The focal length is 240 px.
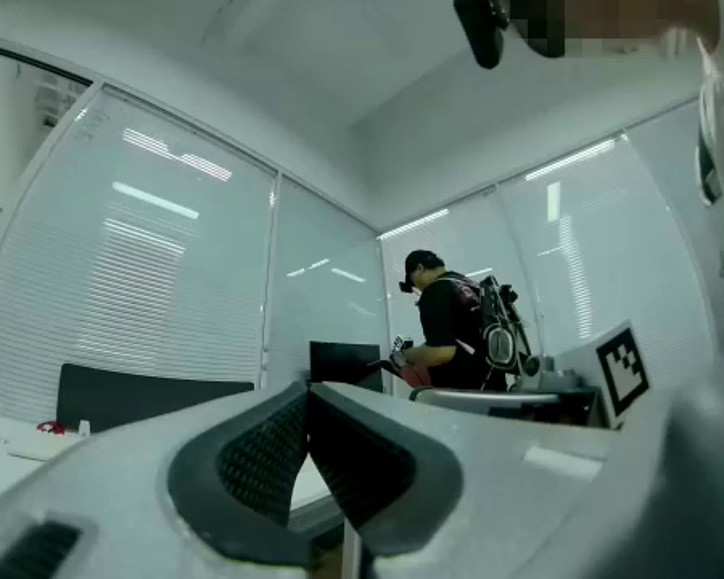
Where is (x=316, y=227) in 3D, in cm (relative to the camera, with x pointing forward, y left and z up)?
(169.8, 32.4, 45.1)

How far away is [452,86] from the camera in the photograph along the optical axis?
2.13 m

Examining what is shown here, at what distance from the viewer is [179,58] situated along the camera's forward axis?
90.2cm

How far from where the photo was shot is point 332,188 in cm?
194.3

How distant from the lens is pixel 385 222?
93.93 inches

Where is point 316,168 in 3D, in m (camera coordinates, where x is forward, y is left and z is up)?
(1.832, 0.350, 1.007)

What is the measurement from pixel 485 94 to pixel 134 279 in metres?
3.13

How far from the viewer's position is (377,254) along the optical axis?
2.32 m

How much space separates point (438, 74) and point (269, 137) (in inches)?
88.68

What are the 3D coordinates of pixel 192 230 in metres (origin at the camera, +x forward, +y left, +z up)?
(0.950, 0.801, 0.276)

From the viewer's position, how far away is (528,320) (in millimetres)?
1588

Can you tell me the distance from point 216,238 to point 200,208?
0.605 feet

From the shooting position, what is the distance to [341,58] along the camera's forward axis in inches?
76.38

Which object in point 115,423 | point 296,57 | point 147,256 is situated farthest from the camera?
point 296,57

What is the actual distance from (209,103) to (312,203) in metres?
1.02

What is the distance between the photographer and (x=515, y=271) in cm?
168.7

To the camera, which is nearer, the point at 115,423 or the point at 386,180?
the point at 115,423

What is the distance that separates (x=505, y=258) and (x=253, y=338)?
5.839 ft

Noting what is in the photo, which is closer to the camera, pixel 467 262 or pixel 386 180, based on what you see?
pixel 467 262

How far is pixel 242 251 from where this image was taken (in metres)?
1.17

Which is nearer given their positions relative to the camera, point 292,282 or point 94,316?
point 94,316

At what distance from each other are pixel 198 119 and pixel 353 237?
1.45 m

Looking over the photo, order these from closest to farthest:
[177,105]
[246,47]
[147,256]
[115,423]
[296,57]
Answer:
[115,423], [147,256], [177,105], [246,47], [296,57]
